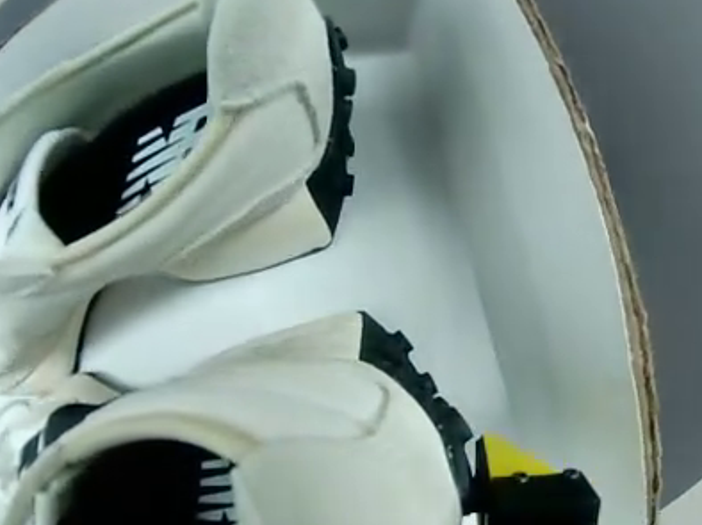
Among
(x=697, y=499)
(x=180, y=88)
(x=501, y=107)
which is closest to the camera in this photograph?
(x=501, y=107)

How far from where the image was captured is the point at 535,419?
0.431ft

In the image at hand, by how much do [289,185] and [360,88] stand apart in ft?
0.291

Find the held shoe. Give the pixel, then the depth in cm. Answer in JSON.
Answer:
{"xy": [312, 476], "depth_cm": 6.5}

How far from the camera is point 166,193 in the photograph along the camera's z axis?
0.090 meters

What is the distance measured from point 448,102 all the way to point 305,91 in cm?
8.1

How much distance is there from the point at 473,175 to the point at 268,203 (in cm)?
8.0

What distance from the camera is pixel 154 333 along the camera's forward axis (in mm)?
168

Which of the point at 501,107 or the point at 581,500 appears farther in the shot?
the point at 501,107

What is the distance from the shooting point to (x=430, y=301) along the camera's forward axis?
16.4 centimetres

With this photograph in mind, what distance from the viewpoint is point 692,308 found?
6.54 inches

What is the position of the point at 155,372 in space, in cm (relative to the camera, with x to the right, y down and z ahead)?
(-10.1, 5.0, 16.5)

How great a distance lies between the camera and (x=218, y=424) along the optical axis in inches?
2.91

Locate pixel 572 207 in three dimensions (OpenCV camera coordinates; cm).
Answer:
(5.4, -1.5, 8.1)

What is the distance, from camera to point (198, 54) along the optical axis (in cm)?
12.2

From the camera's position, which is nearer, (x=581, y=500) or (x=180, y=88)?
(x=581, y=500)

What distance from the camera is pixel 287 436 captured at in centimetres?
7.1

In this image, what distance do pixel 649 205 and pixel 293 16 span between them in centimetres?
21.8
